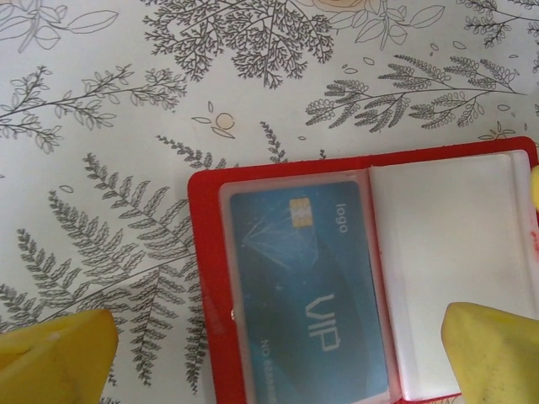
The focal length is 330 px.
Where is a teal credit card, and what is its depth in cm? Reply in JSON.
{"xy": [312, 313], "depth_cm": 12.6}
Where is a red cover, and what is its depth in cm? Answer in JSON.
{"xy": [205, 184], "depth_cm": 12.8}
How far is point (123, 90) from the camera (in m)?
0.134
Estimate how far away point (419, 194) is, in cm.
13.9
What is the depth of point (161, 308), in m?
0.129
